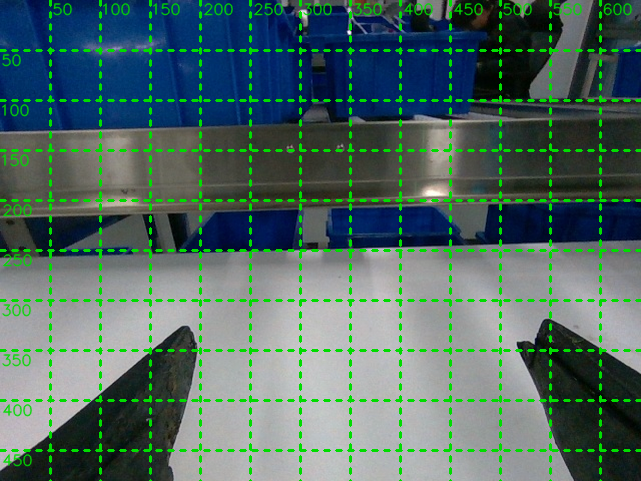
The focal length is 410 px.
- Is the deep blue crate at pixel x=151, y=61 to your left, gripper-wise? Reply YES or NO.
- YES
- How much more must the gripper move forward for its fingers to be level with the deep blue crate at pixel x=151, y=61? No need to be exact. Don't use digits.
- Three hundred ninety-five millimetres
